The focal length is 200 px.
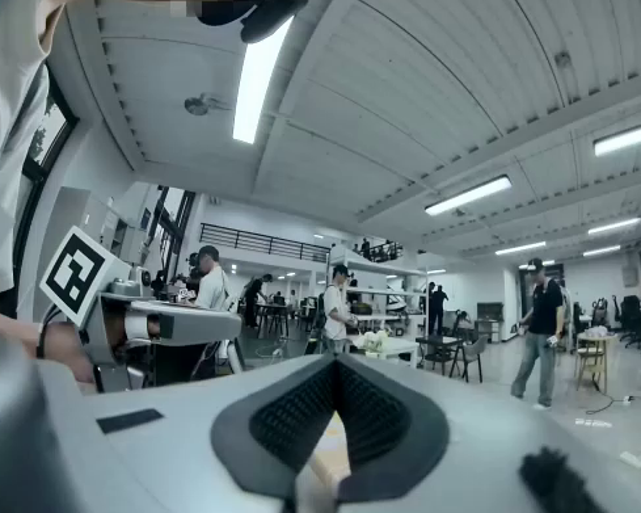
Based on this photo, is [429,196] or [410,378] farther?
[429,196]

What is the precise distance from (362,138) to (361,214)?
1.769m

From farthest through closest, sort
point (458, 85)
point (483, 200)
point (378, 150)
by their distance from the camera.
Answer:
point (483, 200)
point (378, 150)
point (458, 85)

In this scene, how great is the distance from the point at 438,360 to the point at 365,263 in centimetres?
199.9

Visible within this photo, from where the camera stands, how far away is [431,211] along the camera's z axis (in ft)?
8.141

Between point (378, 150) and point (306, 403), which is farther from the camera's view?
point (378, 150)

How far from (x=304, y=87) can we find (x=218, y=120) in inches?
39.70

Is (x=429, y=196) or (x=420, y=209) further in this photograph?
(x=420, y=209)

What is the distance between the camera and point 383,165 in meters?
2.285

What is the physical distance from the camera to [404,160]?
83.62 inches

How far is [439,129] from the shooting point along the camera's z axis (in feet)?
5.163

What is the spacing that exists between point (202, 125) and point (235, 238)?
431.8 centimetres

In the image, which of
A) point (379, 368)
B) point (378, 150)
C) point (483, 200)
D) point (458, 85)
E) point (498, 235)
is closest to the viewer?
point (379, 368)

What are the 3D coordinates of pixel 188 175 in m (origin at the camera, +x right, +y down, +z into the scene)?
(-1.962, -1.175, 2.525)

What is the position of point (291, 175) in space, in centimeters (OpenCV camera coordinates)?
(-42.1, -114.8, 266.9)

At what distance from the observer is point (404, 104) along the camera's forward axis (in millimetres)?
1410

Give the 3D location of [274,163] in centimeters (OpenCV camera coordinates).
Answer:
(-61.9, -121.8, 243.6)

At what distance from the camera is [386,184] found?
2662 mm

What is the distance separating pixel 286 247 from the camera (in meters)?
5.212

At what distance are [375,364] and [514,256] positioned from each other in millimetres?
6681

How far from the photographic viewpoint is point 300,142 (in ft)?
6.713

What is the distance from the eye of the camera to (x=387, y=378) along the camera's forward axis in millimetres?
76

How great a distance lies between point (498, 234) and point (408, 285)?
250.8cm
